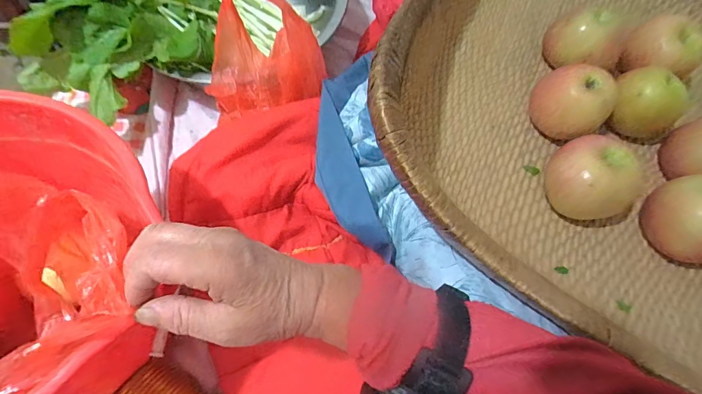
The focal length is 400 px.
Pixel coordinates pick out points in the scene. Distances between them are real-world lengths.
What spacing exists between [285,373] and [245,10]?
485 mm

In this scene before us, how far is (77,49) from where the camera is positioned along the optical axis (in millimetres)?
518

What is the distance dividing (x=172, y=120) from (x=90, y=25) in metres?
0.15

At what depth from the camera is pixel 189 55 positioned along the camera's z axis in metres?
0.50

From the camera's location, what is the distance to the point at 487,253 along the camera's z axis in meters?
0.32

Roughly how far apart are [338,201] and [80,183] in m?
0.26

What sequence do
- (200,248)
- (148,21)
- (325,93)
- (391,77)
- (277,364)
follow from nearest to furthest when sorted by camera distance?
1. (200,248)
2. (391,77)
3. (277,364)
4. (325,93)
5. (148,21)

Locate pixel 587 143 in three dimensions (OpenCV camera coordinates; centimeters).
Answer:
(25.4, -5.8, 42.5)

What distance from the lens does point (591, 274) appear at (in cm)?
43.9

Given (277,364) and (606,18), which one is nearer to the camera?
(277,364)

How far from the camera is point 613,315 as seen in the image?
42.4 centimetres

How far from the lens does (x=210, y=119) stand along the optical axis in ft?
1.93

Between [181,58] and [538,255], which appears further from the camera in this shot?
[181,58]

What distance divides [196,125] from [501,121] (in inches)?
16.76

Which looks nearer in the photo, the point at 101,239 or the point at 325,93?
the point at 101,239

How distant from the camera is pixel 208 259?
8.82 inches

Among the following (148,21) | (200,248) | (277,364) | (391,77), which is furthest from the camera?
(148,21)

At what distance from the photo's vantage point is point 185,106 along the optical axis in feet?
1.96

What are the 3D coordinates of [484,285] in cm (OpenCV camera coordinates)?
(12.2, 8.1, 36.1)

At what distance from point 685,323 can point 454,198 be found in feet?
0.92

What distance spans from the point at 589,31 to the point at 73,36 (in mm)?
664

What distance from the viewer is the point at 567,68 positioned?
466 millimetres

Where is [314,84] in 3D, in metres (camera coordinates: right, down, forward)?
(-0.045, -0.138, 0.487)
